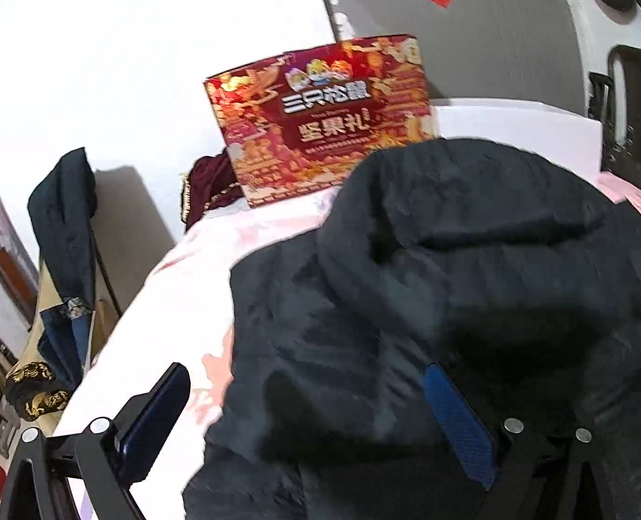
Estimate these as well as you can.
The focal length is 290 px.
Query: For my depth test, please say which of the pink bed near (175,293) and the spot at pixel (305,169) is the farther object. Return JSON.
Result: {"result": "spot at pixel (305,169)"}
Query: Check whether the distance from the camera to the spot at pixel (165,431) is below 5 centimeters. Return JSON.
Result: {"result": false}
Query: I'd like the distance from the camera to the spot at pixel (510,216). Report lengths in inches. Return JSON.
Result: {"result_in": 5.8}
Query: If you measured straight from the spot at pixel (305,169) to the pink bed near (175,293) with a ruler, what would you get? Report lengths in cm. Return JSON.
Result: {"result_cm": 32.6}
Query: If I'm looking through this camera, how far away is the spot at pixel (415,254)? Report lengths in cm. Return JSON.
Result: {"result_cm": 15.6}
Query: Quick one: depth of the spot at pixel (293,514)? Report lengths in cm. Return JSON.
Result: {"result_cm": 10.2}
